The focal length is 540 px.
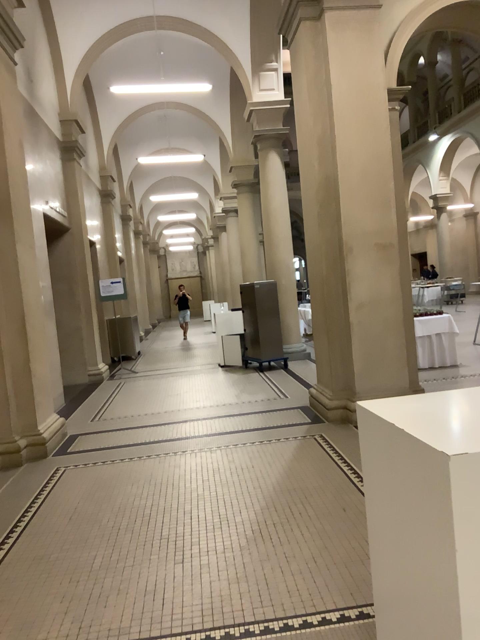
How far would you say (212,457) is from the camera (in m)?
4.44

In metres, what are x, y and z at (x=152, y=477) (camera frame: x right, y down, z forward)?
(-0.67, 1.22, 4.09)

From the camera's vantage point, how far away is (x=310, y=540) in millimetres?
2900

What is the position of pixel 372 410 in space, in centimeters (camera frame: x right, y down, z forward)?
(40, 28, 163)

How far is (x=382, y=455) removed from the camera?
5.05 ft

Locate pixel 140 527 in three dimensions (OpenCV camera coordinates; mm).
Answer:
(-611, 1267, 3242)

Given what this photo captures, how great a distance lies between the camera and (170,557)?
2.84 metres

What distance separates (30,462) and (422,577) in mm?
4332

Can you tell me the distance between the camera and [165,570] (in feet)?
8.93

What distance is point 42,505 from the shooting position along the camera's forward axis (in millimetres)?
3771

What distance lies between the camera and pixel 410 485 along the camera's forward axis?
4.50 ft

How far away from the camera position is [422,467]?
1291 millimetres

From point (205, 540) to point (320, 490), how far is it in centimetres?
93

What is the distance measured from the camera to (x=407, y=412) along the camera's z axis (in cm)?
153

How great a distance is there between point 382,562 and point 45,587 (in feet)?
6.09
